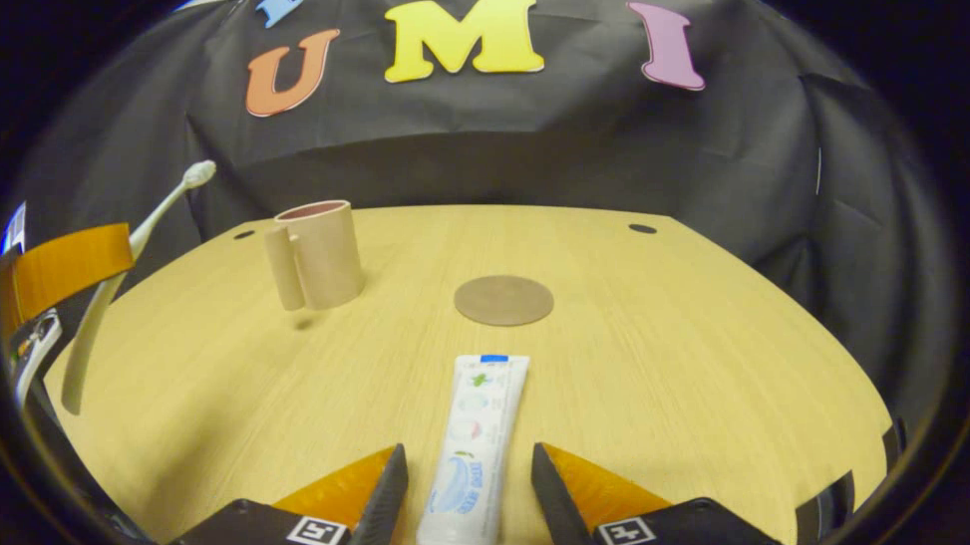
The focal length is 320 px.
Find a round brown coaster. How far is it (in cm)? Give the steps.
Pixel: (495, 300)
Endpoints: (455, 300), (552, 300)
Span in the image = 552 - 455 = 97 px
Actual span ≈ 9.2 cm
Depth = focal length · actual span / span in the image = 320 · 9.2 / 97 = 30.4 cm
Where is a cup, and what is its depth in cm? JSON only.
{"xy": [309, 242], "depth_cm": 24.9}
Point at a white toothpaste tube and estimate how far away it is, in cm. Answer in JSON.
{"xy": [460, 514], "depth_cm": 11.0}
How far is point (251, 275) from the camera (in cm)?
36.4
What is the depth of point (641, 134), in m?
0.504
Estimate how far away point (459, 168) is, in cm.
64.6
